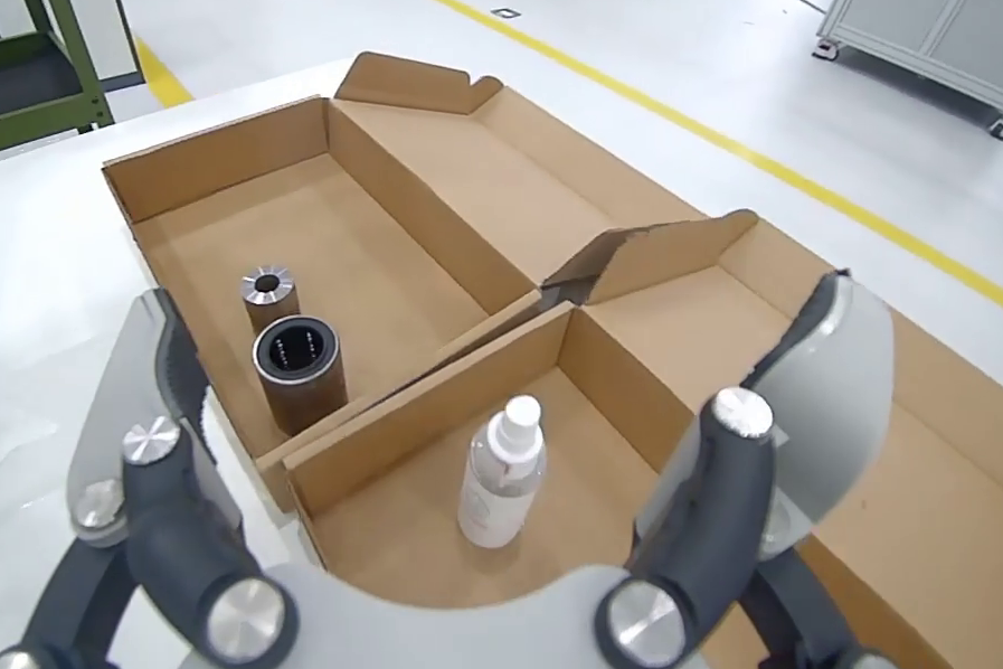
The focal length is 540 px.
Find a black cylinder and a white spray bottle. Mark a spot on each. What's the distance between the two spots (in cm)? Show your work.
Black cylinder: pixel (297, 374), depth ≈ 31.1 cm
White spray bottle: pixel (500, 473), depth ≈ 24.9 cm
Gap across the image ≈ 11.8 cm
Depth gap = 31.1 - 24.9 = 6.2 cm
Distance = √(gap across the image² + depth gap²) = √(11.8² + 6.2²) = 13.3 cm
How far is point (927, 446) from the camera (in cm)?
36.2
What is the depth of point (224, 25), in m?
2.156
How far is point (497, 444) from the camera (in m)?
0.242
